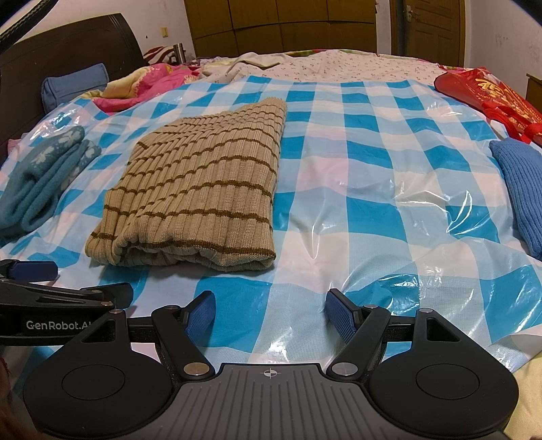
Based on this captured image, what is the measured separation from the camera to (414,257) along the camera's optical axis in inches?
7.09

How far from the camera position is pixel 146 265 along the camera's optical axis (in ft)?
0.656

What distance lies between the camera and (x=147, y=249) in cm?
17.9

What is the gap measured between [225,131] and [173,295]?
0.165 meters

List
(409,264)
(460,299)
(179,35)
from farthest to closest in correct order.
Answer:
1. (179,35)
2. (409,264)
3. (460,299)

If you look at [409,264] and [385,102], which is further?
[385,102]

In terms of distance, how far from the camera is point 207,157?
217mm

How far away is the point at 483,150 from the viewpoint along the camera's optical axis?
0.859 feet

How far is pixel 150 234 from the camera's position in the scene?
17.3cm

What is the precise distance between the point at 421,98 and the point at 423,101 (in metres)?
0.012

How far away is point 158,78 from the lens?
0.740m

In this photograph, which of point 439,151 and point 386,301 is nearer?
point 386,301

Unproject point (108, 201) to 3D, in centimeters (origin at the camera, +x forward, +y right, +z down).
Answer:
(19.8, -15.3, -3.1)

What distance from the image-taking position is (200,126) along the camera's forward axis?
294mm

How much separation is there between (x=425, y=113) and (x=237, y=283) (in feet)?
1.405

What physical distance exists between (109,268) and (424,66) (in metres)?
1.126

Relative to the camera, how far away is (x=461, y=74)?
0.420 m

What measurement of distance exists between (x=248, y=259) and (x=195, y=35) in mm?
2485

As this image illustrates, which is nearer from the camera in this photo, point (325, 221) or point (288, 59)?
point (325, 221)

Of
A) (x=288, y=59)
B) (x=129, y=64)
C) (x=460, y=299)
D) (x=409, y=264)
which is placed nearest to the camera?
(x=460, y=299)

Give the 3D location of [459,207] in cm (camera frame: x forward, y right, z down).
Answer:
(20.6, 19.1, -2.7)

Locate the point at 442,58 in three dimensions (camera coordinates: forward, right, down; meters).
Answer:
(1.673, 1.748, -1.814)

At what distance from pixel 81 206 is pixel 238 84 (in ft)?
1.409
